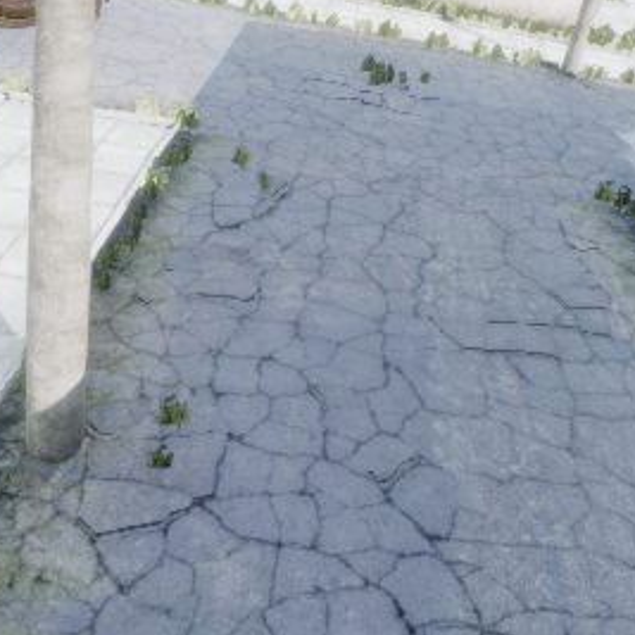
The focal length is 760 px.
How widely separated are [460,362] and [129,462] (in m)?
4.10

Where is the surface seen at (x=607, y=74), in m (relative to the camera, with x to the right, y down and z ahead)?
(8.69, -7.20, 21.11)

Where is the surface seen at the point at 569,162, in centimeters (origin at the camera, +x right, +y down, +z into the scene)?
(537, -329, 1547)

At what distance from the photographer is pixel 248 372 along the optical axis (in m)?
9.16

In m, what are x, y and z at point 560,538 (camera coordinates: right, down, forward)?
(2.41, 2.07, 7.96)

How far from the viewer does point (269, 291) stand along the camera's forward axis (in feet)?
34.2

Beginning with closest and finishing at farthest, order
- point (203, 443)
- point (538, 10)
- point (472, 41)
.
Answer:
1. point (203, 443)
2. point (472, 41)
3. point (538, 10)

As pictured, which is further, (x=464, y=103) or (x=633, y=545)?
(x=464, y=103)

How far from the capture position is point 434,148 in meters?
15.0

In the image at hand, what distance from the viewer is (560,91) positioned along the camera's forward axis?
19.3m

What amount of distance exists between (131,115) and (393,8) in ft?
42.6

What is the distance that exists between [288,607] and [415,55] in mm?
16163

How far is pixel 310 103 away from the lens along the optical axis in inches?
625

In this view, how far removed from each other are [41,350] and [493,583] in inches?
178

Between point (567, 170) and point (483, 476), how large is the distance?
886cm

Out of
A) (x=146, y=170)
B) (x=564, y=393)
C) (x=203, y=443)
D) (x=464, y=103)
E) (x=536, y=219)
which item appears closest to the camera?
(x=203, y=443)

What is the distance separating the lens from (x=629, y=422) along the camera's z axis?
940 cm

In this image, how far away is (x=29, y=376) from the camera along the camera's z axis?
7.31m

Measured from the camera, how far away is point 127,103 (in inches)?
569

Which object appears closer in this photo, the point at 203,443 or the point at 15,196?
the point at 203,443

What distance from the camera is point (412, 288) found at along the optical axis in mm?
10937

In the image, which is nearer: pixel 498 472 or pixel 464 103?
pixel 498 472

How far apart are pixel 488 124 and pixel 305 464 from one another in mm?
10847
